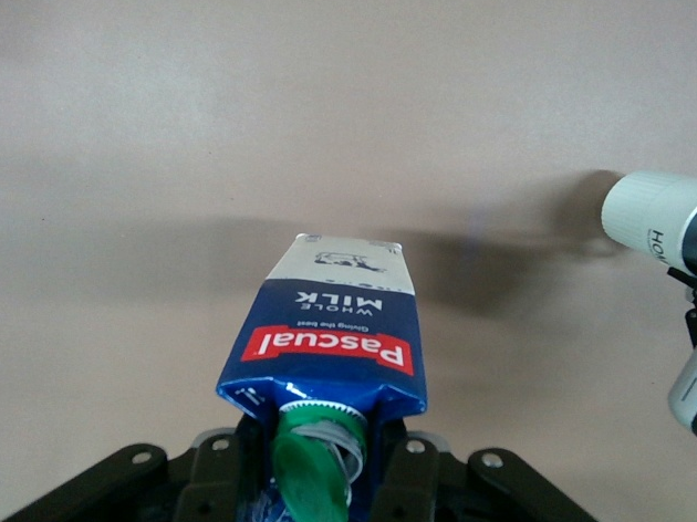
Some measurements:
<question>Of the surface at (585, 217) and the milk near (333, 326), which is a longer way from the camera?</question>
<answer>surface at (585, 217)</answer>
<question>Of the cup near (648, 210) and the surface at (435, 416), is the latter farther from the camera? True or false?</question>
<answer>true</answer>
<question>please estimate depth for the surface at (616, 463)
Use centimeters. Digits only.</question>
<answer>55.1</answer>
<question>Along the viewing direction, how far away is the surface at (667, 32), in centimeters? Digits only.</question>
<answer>42.4</answer>
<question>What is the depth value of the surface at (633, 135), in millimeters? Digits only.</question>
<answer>448</answer>
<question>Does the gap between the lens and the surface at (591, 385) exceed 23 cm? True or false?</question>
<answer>true</answer>
